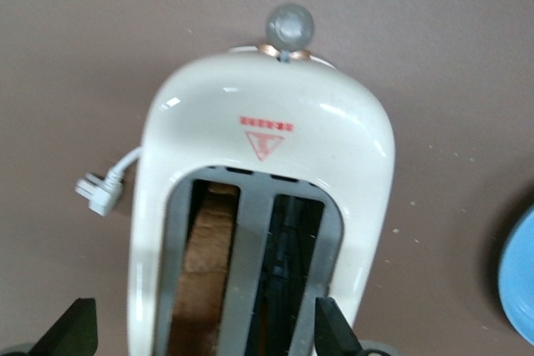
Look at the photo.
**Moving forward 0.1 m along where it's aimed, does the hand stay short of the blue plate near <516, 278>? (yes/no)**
Yes

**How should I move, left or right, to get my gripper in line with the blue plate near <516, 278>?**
right

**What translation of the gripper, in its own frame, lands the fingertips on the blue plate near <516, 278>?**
0.265 m to the right, 0.053 m down, 0.160 m forward

